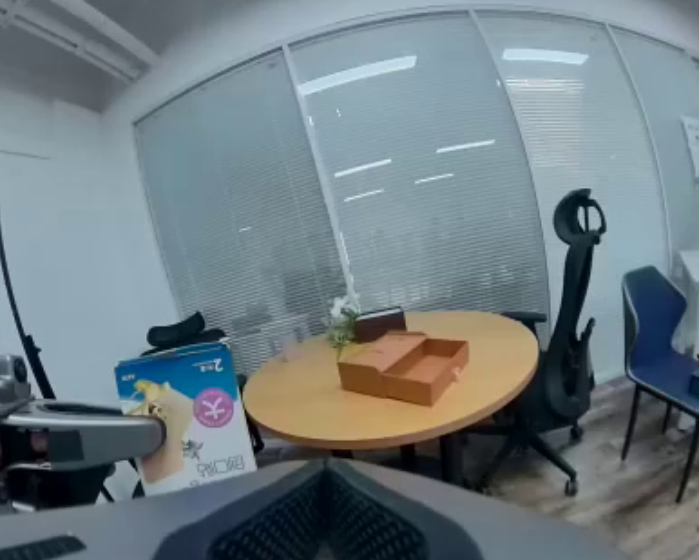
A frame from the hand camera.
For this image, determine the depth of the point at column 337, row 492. 8.2 cm
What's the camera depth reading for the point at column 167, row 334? 132.7 cm
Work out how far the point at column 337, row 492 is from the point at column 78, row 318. 166.4 cm
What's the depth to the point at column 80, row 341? 98.4 cm
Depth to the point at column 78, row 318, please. 101.6 cm
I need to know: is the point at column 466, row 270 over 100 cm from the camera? yep
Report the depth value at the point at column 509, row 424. 100.8 cm
